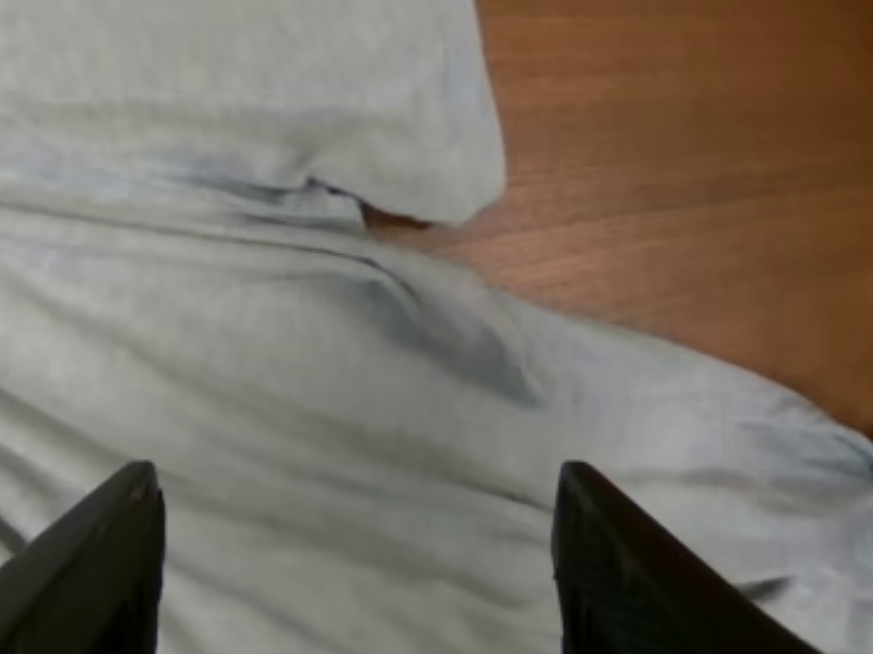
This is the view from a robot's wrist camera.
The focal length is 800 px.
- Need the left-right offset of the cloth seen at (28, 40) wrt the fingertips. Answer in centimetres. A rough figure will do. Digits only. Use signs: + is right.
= -10
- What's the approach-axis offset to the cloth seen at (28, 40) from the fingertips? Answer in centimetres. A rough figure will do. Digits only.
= 17
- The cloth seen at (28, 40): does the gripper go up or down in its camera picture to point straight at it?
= up
